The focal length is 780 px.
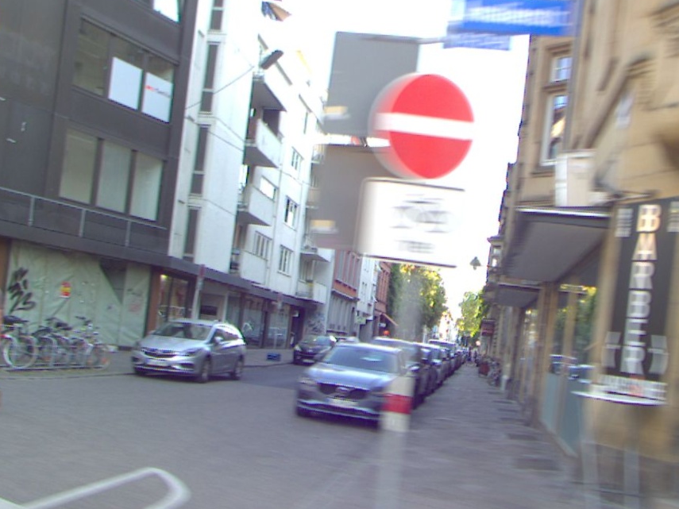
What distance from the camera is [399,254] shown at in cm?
433

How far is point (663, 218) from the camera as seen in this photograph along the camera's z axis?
7.94 m

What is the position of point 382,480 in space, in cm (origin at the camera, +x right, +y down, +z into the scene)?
(47, 240, 843)

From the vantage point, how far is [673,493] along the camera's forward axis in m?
7.37

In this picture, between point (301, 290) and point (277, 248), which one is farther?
point (301, 290)

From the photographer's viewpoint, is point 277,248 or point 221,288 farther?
point 277,248

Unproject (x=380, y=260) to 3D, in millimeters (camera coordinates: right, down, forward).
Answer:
(231, 38, 4459)

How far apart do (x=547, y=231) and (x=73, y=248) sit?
16009 mm

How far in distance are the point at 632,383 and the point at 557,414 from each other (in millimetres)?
4384

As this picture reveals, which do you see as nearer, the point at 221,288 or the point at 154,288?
the point at 154,288

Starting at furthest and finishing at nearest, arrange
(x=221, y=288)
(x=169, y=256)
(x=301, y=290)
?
(x=301, y=290) → (x=221, y=288) → (x=169, y=256)

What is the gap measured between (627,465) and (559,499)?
0.76 m

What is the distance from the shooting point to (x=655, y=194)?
26.5 ft

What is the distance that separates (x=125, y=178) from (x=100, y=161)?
3233 millimetres

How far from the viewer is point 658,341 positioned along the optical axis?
7.56m

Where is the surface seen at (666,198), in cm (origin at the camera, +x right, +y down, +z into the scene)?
(332, -54, 796)

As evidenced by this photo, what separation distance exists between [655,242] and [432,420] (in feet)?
28.2

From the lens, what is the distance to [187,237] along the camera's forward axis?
30831 mm

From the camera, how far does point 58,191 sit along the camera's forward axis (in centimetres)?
2249

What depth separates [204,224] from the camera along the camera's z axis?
30724 millimetres

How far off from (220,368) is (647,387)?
13477mm

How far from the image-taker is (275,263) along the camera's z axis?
44262mm

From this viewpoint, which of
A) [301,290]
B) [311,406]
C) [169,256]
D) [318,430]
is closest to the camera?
[318,430]
